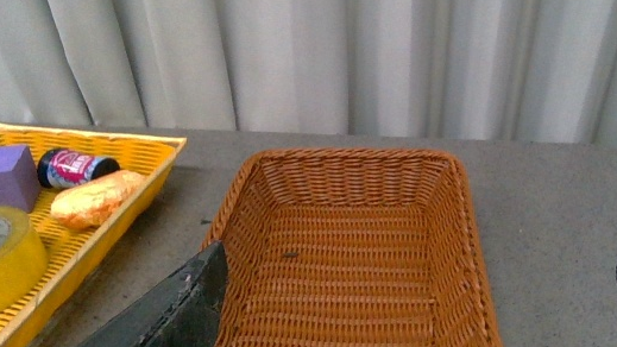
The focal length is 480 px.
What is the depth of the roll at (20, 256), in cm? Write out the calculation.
Real span ≈ 8.2 cm
Opposite edges: (20, 210), (20, 297)
Span in the image = 297 - 210 = 87 px
Depth = focal length * real span / span in the image = 480 * 8.2 / 87 = 45.2 cm
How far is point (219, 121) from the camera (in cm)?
72.2
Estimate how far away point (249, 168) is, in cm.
51.2
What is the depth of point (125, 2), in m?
0.640
